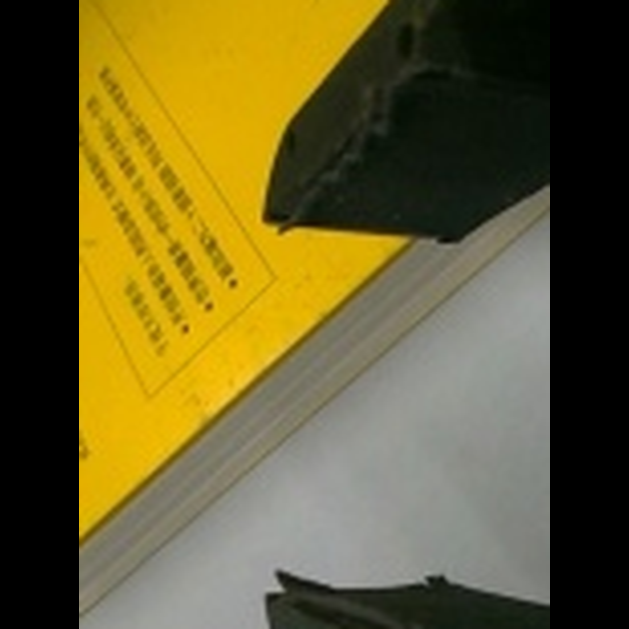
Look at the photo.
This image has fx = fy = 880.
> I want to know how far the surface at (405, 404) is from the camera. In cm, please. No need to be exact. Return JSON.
{"result_cm": 16}
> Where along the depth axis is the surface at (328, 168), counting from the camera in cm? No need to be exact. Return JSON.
{"result_cm": 9}
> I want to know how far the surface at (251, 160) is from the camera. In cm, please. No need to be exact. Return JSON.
{"result_cm": 18}
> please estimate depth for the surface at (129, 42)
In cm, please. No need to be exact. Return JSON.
{"result_cm": 21}
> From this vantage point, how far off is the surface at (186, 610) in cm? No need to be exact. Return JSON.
{"result_cm": 17}
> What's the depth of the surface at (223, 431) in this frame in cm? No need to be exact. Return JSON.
{"result_cm": 16}
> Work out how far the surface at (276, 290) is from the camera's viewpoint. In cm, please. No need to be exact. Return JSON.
{"result_cm": 16}
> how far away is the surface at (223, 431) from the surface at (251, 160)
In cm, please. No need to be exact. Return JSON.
{"result_cm": 5}
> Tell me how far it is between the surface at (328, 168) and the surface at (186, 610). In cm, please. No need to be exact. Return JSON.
{"result_cm": 11}
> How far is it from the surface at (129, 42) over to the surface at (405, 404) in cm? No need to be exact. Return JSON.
{"result_cm": 11}
